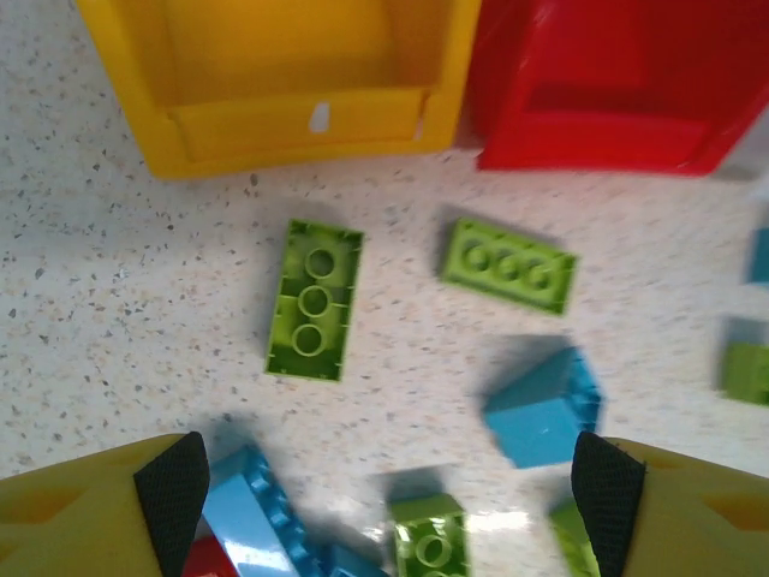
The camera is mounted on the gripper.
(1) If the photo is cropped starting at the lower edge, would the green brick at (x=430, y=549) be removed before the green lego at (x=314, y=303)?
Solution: Yes.
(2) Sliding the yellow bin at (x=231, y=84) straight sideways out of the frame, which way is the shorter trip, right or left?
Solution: Left.
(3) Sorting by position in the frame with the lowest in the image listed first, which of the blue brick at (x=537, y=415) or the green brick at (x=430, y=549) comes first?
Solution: The green brick.
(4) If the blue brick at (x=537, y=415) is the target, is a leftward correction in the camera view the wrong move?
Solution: Yes.
